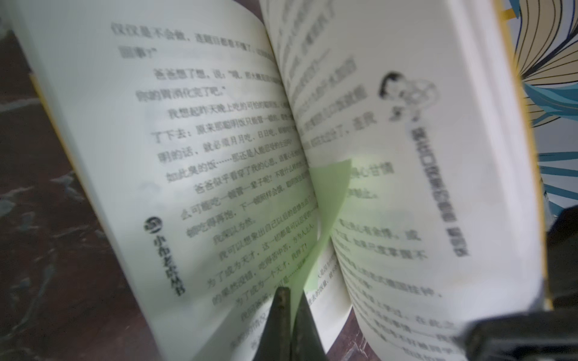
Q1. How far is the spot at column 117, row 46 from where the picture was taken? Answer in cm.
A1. 6.7 centimeters.

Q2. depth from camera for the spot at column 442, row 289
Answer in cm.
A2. 7.0 centimeters.

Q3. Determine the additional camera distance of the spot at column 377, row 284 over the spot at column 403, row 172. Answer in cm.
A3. 3.1 centimeters.

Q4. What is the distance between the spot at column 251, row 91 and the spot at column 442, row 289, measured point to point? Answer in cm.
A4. 10.7 centimeters.

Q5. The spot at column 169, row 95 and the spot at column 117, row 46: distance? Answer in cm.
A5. 2.0 centimeters.

